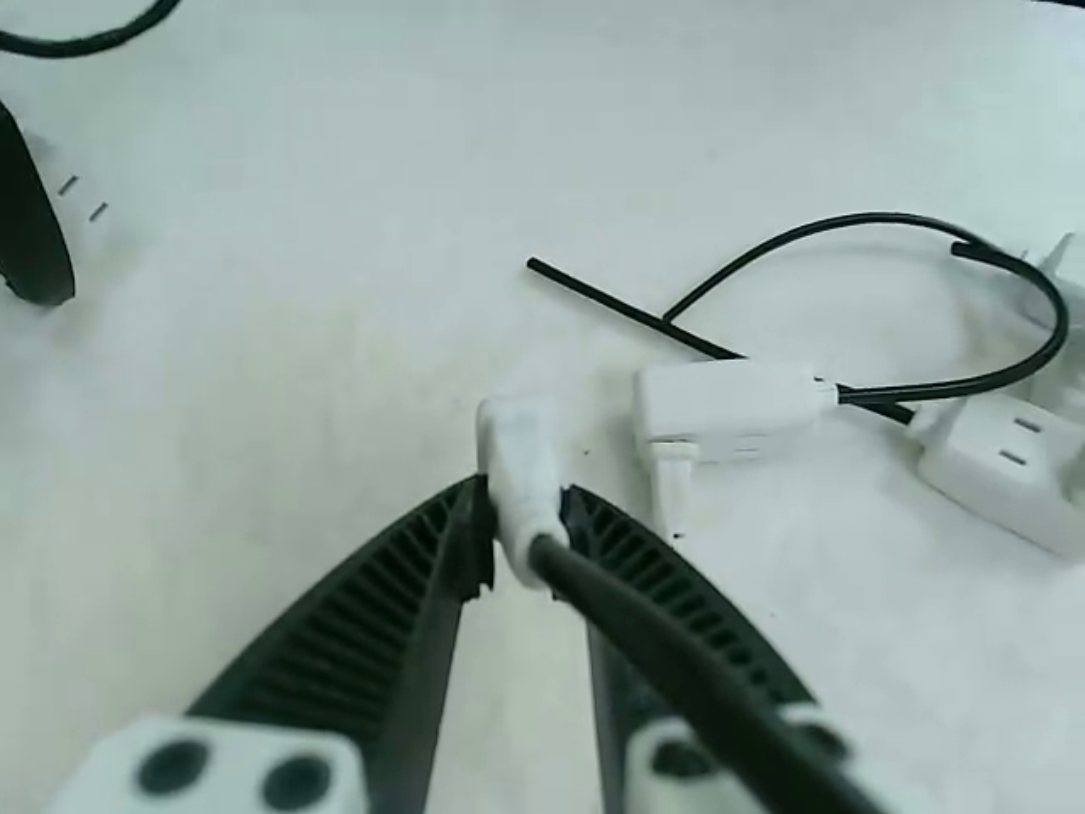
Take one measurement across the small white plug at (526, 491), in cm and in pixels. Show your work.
Real span ≈ 1.2 cm
Edge pixels: (491, 495), (560, 489)
Apparent span = √((560 − 491)² + (495 − 489)²) = 69 px
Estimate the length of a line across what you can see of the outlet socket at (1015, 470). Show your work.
Real span ≈ 3.4 cm
Edge pixels: (994, 522), (1043, 408)
Apparent span = √((1043 − 994)² + (522 − 408)²) = 124 px
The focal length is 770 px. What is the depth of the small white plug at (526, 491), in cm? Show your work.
Distance = focal length × real span / apparent span = 770 × 1.2 / 69 = 13.4 cm
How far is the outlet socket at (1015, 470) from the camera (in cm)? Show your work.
Distance = focal length × real span / apparent span = 770 × 3.4 / 124 = 21.1 cm
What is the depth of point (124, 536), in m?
0.232
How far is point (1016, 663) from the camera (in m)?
0.197
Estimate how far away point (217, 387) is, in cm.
26.0
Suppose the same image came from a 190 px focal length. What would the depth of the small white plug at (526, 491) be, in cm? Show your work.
Distance = focal length × real span / apparent span = 190 × 1.2 / 69 = 3.3 cm
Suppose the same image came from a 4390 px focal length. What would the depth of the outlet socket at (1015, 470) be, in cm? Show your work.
Distance = focal length × real span / apparent span = 4390 × 3.4 / 124 = 120.4 cm
